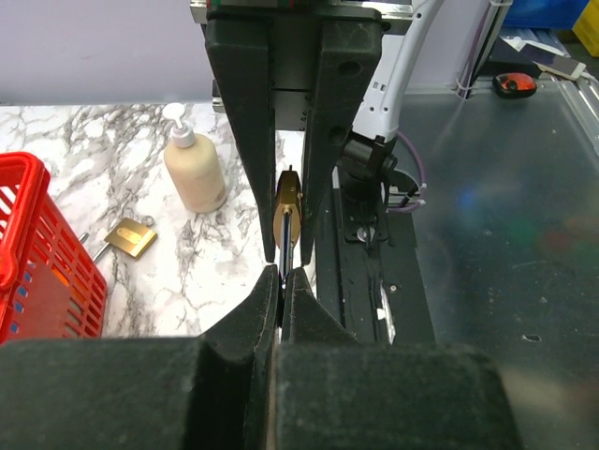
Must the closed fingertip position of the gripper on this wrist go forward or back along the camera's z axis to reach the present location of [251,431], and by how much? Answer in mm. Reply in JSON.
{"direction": "back", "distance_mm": 81}

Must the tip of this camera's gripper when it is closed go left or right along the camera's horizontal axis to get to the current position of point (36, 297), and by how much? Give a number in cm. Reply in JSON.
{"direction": "left", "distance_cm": 25.1}

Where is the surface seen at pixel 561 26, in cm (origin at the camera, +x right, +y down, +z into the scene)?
(65.6, -51.2, 91.8)

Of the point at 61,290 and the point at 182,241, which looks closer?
the point at 61,290

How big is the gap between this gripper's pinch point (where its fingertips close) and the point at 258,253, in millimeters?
432

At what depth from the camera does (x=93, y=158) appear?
2.249ft

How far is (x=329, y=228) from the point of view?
0.605 m

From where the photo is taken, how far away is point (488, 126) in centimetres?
73.0

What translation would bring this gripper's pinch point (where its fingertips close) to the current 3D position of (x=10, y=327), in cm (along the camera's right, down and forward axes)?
(-22.9, 6.0, 14.3)

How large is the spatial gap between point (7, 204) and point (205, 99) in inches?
19.68

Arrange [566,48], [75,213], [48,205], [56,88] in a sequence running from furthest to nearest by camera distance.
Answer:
[566,48] → [56,88] → [75,213] → [48,205]

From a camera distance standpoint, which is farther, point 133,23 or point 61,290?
point 133,23

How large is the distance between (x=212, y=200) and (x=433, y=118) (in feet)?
1.552

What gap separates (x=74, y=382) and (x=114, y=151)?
2.503 ft

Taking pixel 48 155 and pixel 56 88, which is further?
pixel 56 88

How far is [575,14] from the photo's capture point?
2.945ft

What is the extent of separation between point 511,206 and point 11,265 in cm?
68.4

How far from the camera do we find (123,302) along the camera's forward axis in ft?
1.749

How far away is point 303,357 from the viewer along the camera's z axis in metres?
0.033

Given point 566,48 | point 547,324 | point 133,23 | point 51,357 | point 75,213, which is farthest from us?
point 566,48

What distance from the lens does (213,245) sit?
1.918ft

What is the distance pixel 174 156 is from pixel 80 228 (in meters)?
0.227

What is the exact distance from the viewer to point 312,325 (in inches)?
3.40

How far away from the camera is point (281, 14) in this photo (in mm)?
121

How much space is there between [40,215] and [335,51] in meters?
0.350

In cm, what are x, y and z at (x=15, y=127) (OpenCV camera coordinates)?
(-57.9, -20.5, 73.2)

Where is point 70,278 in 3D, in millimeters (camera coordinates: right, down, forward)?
(-270, 58, 424)
